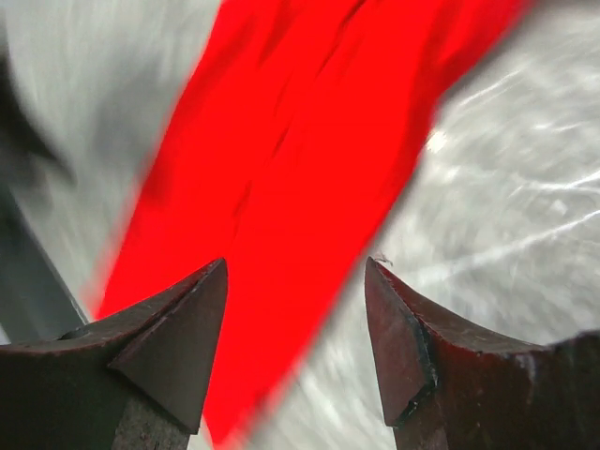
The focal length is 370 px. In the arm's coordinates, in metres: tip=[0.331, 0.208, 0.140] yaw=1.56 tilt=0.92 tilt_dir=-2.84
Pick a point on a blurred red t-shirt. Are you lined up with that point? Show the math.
Blurred red t-shirt: pixel (309, 141)
Spot straight below the gripper: (369, 246)
Offset right in the picture ≈ -0.043 m
Offset up in the picture ≈ 0.077 m
Picture right, in the arm's axes = (cos(yaw), sin(yaw)) = (cos(1.56), sin(1.56)) = (0.011, 1.000)
Picture up, in the arm's axes = (-sin(yaw), cos(yaw)) = (-1.000, 0.011)
Move = offset right · picture right + offset up · picture up = -0.043 · (0.011, 1.000) + 0.077 · (-1.000, 0.011) = (-0.077, -0.042) m
Goal = tip + move = (0.331, 0.208) + (-0.077, -0.042) = (0.254, 0.166) m
Distance to move = √((-0.077)² + (-0.042)²) = 0.088 m
Lined up (within 0.02 m)? 0.088 ≥ 0.02, so no
